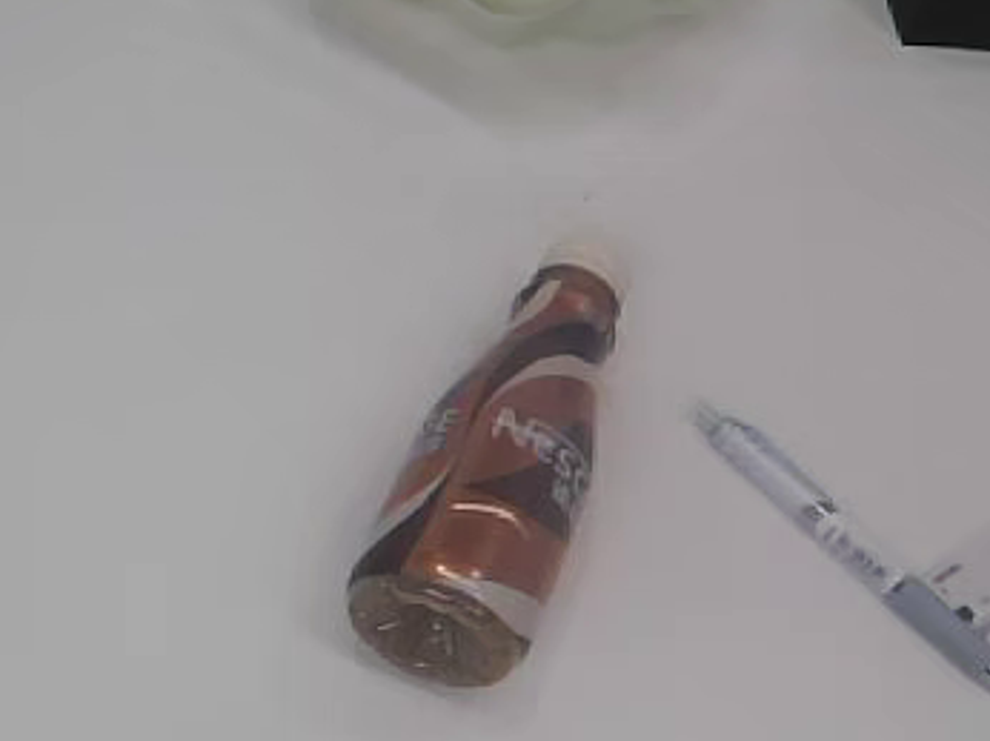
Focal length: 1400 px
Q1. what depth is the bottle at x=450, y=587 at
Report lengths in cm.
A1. around 40 cm

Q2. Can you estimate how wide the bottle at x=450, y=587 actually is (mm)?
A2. around 54 mm

